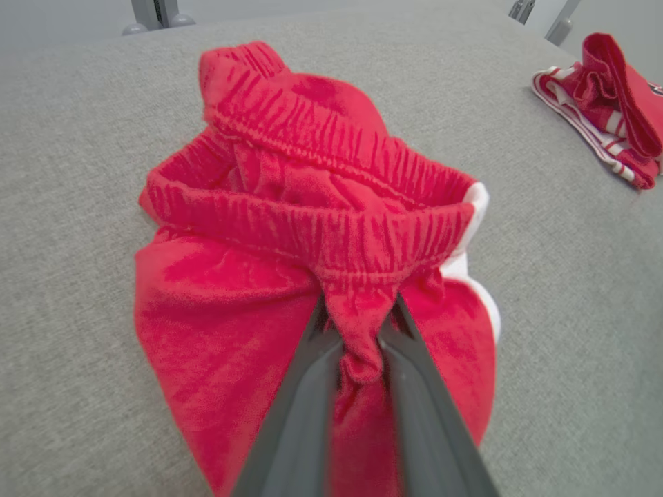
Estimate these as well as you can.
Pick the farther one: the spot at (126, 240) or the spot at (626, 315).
The spot at (626, 315).
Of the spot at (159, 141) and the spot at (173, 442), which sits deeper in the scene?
The spot at (159, 141).
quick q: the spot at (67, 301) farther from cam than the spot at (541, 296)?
No.
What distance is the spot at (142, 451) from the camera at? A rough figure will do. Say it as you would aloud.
Twelve centimetres.
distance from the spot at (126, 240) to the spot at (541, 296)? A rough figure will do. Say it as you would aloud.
Twenty-four centimetres.
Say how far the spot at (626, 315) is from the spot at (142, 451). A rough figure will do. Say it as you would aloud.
Twenty-nine centimetres.
